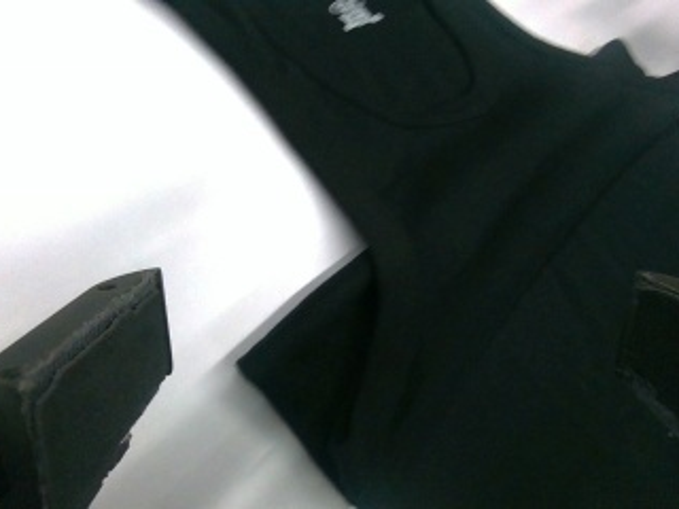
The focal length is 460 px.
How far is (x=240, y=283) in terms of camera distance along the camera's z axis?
0.601 feet

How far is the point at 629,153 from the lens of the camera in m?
0.29

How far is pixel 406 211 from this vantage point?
0.716ft

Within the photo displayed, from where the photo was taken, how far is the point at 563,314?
22.2cm

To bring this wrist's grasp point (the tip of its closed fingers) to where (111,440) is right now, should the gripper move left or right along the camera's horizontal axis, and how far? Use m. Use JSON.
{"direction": "left", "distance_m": 0.048}

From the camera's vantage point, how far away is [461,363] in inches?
7.60

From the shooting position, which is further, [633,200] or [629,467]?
[633,200]

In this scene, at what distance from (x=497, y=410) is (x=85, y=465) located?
0.16 metres

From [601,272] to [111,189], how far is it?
0.791ft

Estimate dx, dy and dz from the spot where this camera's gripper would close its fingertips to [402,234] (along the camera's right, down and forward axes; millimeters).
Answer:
(16, -17, 98)

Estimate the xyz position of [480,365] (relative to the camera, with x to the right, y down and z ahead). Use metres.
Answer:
(0.061, 0.048, 0.196)

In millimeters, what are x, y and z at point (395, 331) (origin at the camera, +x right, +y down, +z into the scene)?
(23, 32, 187)

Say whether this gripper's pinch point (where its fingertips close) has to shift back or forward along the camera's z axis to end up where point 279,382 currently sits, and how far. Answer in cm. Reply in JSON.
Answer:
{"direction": "forward", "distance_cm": 5.0}

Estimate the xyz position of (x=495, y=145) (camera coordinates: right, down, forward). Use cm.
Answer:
(8.8, -6.2, 25.7)

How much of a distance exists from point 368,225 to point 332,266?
2.6 centimetres

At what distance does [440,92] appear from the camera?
26.6cm

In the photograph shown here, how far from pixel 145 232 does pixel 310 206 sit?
6.9 cm

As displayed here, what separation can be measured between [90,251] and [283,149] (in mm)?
93

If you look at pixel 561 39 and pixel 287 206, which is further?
pixel 561 39

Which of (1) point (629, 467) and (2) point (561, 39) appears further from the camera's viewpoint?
(2) point (561, 39)

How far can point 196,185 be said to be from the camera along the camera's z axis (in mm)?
197

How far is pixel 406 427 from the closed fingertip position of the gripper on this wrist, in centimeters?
8.6

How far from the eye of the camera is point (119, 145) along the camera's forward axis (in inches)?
7.69

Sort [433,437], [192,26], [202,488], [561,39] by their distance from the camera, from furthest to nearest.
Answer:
[561,39]
[192,26]
[433,437]
[202,488]

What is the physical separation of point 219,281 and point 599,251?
201mm

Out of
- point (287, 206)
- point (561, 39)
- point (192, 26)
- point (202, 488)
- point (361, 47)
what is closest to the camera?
point (202, 488)

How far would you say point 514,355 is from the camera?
203mm
